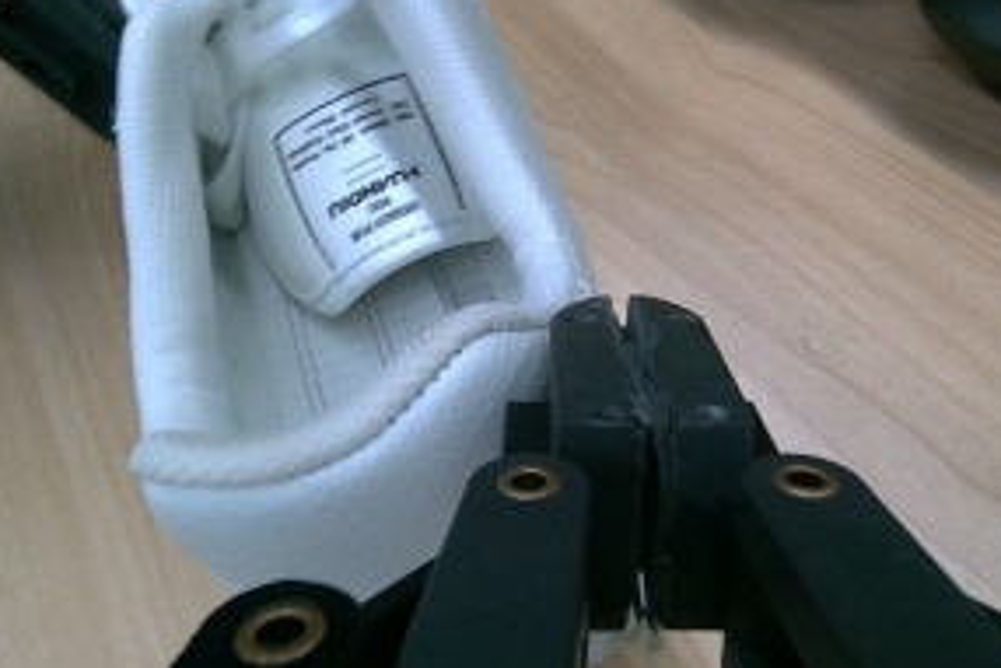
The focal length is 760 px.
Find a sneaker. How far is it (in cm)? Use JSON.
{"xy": [355, 253], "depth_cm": 16.5}
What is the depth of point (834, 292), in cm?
18.9
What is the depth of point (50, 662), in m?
0.187
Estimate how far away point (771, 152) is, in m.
0.215
